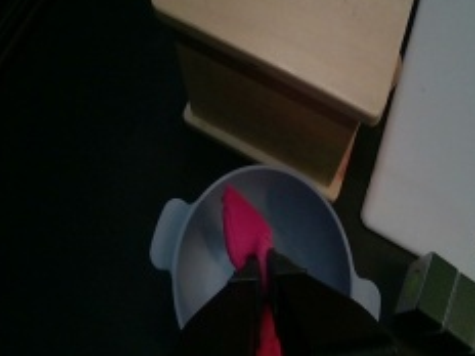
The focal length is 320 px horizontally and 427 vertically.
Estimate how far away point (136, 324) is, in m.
0.30
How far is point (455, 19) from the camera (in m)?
0.36
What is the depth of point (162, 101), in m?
0.35
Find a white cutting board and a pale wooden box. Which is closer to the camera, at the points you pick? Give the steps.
White cutting board: at (445, 174), depth ≈ 32.1 cm
Pale wooden box: at (275, 72), depth ≈ 22.2 cm
Depths: 22.2 < 32.1
Answer: pale wooden box
